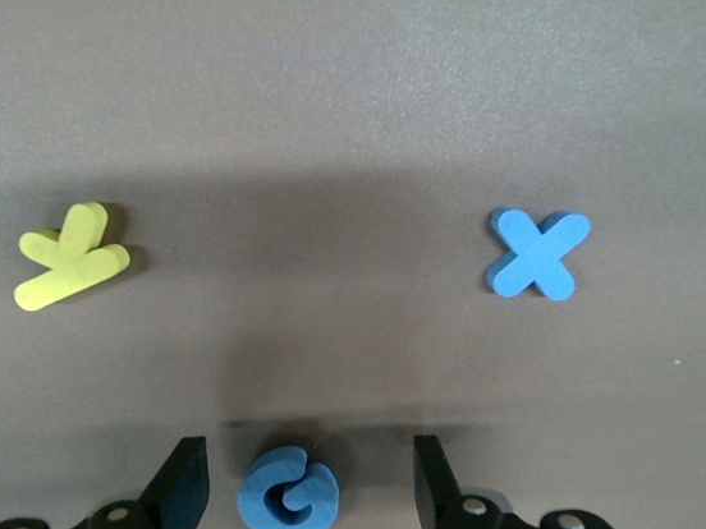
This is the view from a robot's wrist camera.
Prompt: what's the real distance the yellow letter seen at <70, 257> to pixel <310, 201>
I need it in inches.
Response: 2.7

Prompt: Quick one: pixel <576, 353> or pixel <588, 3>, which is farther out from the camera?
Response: pixel <576, 353>

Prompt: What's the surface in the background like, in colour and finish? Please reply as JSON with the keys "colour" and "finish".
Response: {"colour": "grey", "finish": "mostly plain, with a fine speckled sheen"}

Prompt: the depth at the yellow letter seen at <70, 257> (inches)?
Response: 5.4

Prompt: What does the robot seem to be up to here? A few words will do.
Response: Probably picking up foam shapes

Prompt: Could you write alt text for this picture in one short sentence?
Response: Three foam letter or number shapes, one yellow and two blue, lie on a grey surface near a black gripper.

